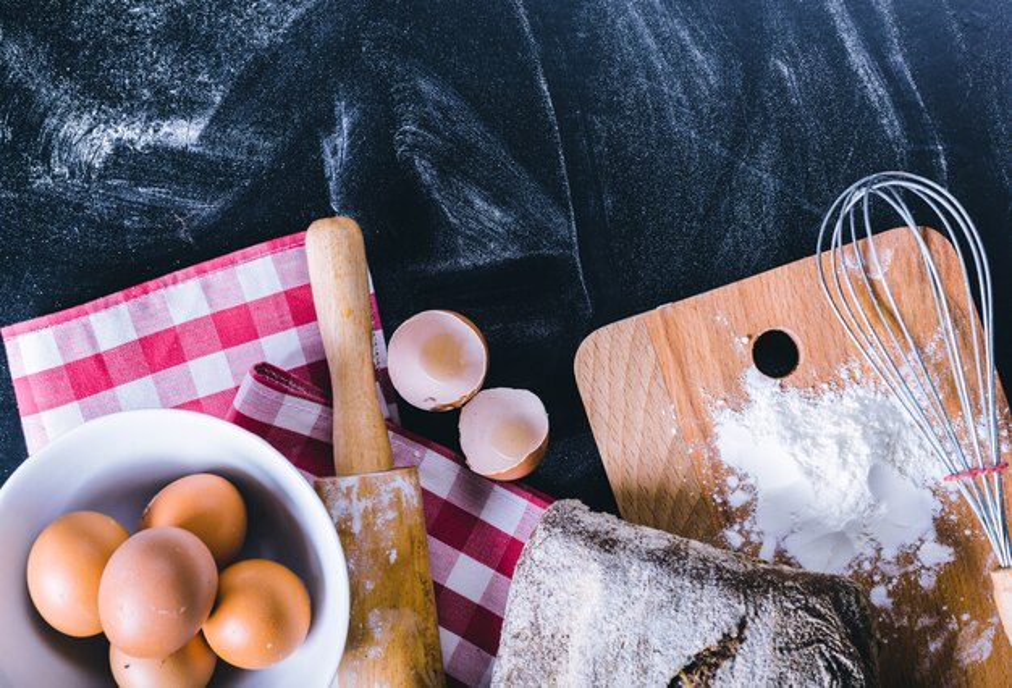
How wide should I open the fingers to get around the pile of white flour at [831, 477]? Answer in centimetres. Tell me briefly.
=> 12.7 centimetres, roughly.
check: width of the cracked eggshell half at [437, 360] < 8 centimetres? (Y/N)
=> Y.
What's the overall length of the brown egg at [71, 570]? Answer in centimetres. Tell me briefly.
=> Probably 4.7 centimetres.
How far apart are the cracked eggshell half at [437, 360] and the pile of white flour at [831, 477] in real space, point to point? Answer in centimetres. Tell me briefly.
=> Looks like 19.4 centimetres.
